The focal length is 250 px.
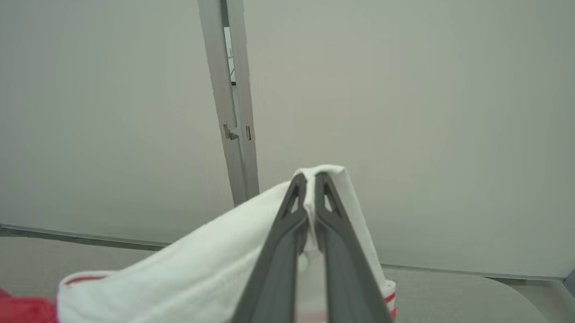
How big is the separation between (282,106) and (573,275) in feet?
3.246

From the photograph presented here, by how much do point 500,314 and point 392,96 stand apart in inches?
15.90

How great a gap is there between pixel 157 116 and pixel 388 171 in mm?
558

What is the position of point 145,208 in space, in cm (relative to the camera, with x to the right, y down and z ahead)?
(-42.1, 14.0, 75.4)

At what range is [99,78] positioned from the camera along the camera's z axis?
56.8 cm

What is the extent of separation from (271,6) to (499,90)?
1.531ft

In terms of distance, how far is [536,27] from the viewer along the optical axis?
396mm

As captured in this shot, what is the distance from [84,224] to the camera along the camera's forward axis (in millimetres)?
837

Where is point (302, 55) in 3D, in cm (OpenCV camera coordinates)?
(3.0, -20.7, 47.9)

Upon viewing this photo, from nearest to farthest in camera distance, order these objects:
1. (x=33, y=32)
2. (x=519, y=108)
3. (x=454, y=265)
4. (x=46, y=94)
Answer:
(x=519, y=108) < (x=33, y=32) < (x=46, y=94) < (x=454, y=265)

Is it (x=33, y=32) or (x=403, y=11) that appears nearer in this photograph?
(x=403, y=11)

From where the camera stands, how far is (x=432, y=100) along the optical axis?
484 mm

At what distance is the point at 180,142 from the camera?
2.034 feet

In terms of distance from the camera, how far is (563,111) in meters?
0.454

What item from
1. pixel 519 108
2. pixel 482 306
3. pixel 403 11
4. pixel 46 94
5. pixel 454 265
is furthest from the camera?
pixel 454 265

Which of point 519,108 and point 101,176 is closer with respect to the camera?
point 519,108

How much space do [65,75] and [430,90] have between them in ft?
2.637

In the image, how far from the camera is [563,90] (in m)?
0.437

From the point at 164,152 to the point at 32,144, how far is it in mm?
404

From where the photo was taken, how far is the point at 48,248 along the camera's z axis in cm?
45.7

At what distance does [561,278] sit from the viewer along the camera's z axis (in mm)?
674

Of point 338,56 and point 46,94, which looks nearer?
point 338,56

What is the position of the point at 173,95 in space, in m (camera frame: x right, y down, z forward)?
(-0.253, -0.148, 0.561)
